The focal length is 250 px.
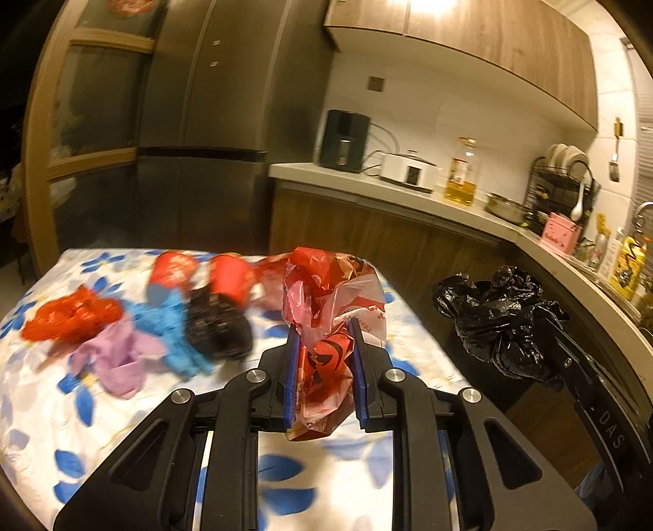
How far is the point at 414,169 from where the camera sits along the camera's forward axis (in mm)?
985

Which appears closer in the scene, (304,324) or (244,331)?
(304,324)

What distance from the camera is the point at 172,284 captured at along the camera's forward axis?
0.939ft

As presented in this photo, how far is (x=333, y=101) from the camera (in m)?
1.21

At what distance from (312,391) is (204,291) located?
0.20 metres

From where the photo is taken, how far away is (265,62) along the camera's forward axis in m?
0.62

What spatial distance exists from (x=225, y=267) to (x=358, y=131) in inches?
40.61

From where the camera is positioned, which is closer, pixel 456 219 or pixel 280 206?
pixel 456 219

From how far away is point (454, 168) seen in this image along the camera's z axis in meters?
1.04

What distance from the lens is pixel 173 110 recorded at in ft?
2.44

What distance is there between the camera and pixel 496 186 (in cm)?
116.6

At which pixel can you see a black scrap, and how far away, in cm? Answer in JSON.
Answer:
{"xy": [218, 327], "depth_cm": 23.9}

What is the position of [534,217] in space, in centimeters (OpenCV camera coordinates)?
(118.2, -27.9, 103.2)

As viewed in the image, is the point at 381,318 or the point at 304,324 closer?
the point at 304,324

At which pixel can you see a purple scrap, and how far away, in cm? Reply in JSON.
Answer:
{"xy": [118, 360], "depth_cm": 17.2}

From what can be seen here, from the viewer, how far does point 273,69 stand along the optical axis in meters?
0.63

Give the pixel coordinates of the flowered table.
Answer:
(123, 409)

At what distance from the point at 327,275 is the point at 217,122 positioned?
0.88m

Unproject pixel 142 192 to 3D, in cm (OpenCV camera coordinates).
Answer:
(-86.7, -35.5, 93.5)

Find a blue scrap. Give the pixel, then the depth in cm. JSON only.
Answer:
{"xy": [172, 323], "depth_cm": 23.7}

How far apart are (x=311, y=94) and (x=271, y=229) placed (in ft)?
2.29

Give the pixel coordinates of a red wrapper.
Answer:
[69,317]
